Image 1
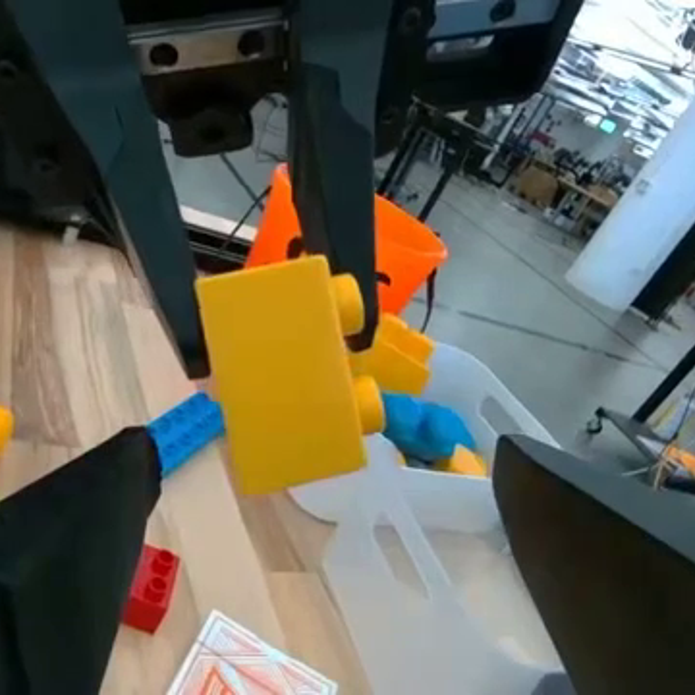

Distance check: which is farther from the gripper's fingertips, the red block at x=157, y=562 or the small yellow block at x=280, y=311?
the red block

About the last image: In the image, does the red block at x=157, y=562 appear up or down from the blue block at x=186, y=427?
down

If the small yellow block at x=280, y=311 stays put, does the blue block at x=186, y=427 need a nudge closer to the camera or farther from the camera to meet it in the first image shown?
closer

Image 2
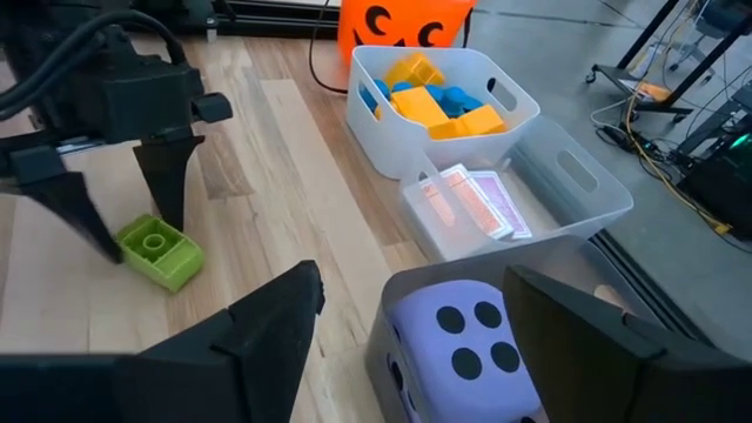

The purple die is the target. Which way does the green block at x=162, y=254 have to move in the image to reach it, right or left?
right

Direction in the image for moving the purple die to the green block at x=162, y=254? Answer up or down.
up

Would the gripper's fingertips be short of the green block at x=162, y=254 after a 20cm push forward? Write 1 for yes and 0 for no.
0

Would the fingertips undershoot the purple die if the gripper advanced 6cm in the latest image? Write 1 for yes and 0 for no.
1

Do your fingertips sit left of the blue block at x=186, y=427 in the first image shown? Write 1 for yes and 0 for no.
0

